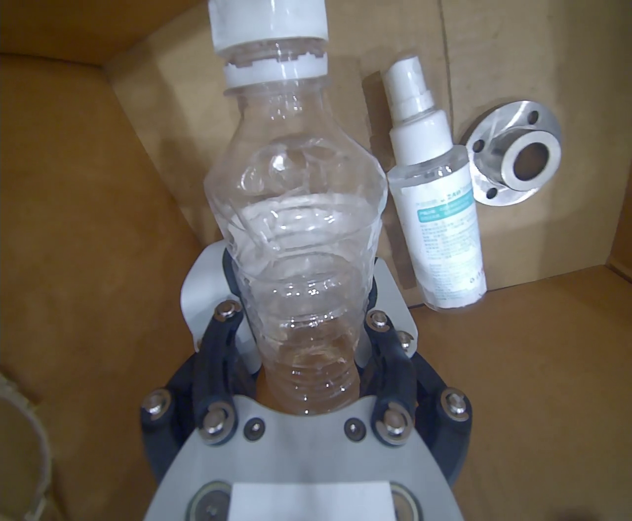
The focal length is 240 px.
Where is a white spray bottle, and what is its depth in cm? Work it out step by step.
Position in the image: (437, 217)
Edges: (411, 57), (449, 309)
Apparent size = sqrt((449 - 411)**2 + (309 - 57)**2) = 255 px
Real size ~ 12.6 cm
Distance from the camera = focal length * real size / apparent size = 240 * 12.6 / 255 = 11.9 cm
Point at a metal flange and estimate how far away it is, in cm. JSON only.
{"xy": [516, 153], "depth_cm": 10.6}
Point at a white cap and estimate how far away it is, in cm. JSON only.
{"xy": [267, 20], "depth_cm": 5.4}
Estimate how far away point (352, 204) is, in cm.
7.6
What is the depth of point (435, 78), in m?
0.115
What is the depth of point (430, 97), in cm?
9.8
